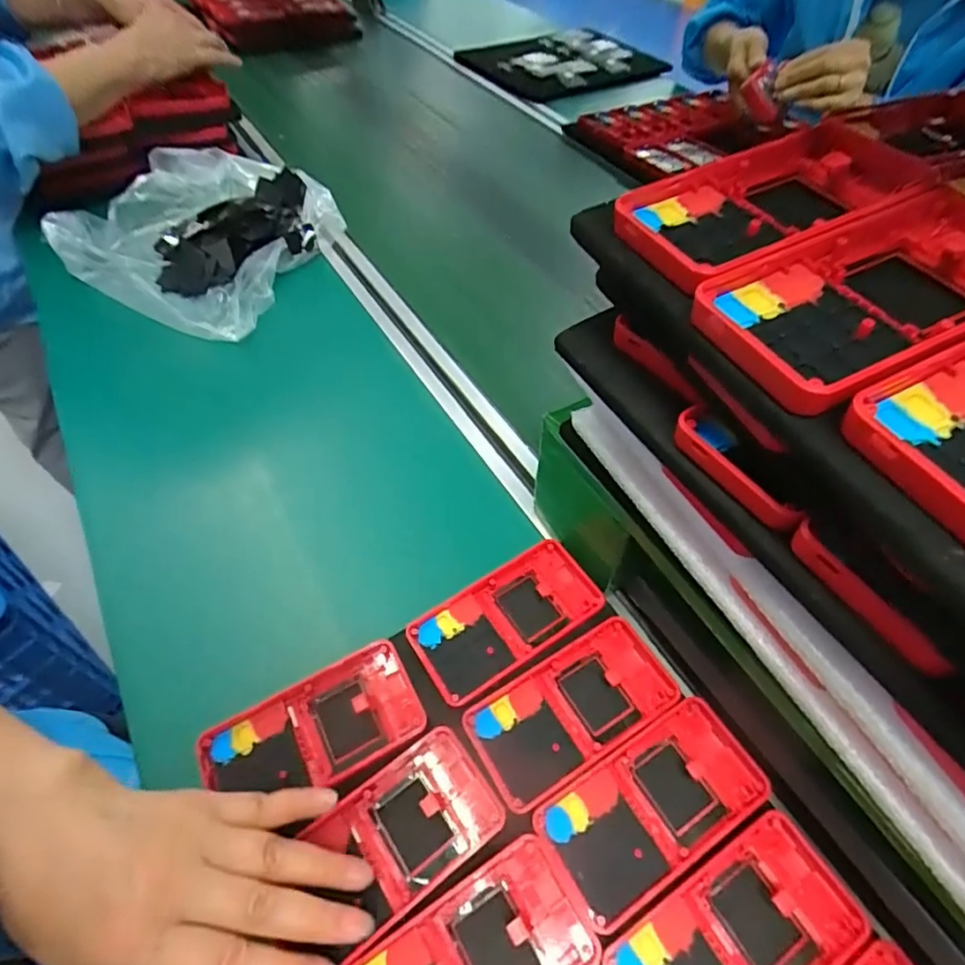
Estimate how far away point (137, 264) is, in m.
0.60
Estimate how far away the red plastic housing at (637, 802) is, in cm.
30.8
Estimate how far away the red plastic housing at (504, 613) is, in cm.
37.3
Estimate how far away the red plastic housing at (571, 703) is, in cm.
33.8
